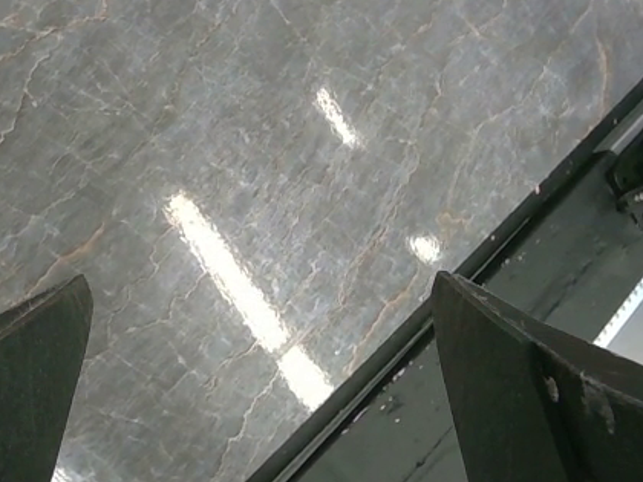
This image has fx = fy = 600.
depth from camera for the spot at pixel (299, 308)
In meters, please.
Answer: About 0.410 meters.
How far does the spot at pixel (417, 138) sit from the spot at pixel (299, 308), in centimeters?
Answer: About 16.2 centimeters.
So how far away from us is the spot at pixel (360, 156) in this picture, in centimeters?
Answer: About 44.0 centimeters.
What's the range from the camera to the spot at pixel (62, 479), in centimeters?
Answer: About 33.1 centimeters.
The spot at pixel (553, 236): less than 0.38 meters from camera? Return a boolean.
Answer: False
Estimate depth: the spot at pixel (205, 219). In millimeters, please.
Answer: About 380 millimeters.
